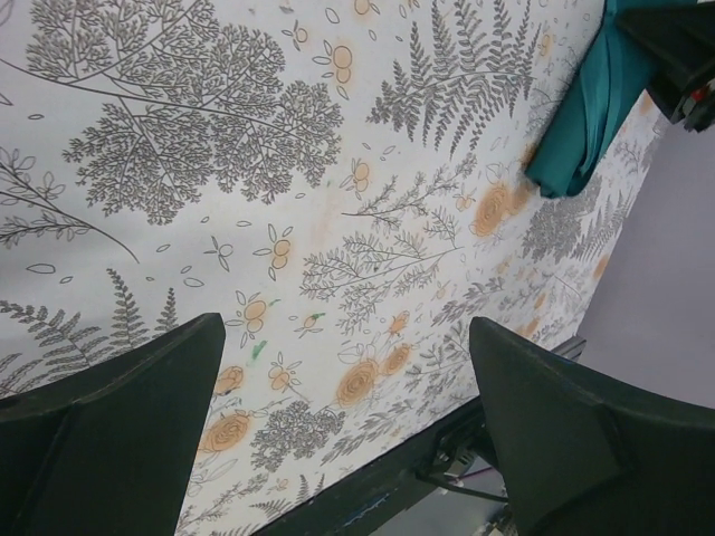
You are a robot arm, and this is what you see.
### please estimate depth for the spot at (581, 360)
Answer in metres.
0.733 m

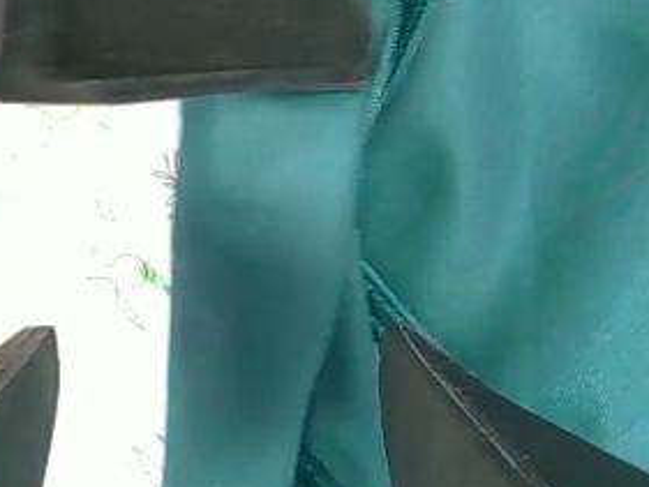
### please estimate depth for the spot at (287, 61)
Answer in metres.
0.140 m

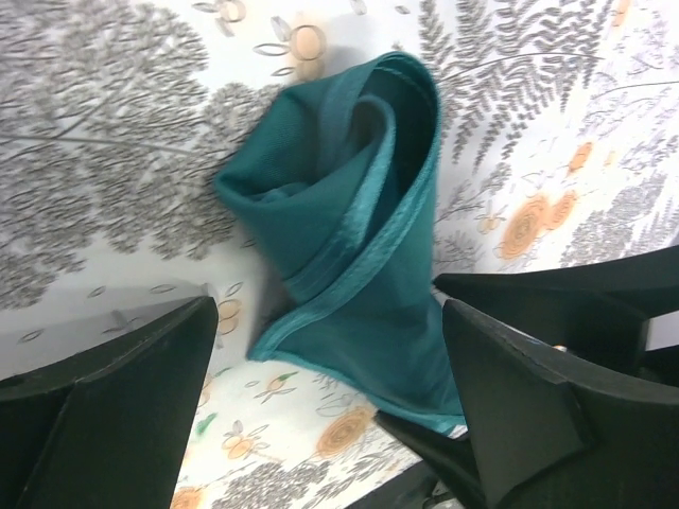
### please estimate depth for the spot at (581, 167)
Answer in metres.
0.265 m

